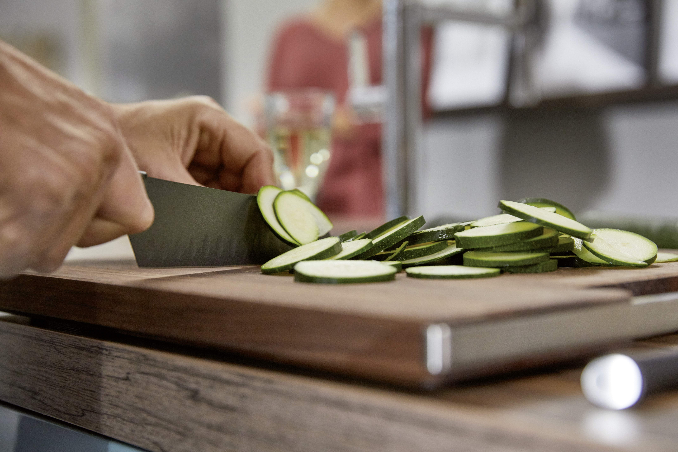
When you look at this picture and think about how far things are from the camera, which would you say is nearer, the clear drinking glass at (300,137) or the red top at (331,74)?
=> clear drinking glass
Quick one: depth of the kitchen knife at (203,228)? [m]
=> 0.62
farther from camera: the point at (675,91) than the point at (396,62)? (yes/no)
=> Yes.
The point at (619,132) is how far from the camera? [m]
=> 1.33
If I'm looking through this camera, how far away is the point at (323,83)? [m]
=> 1.84
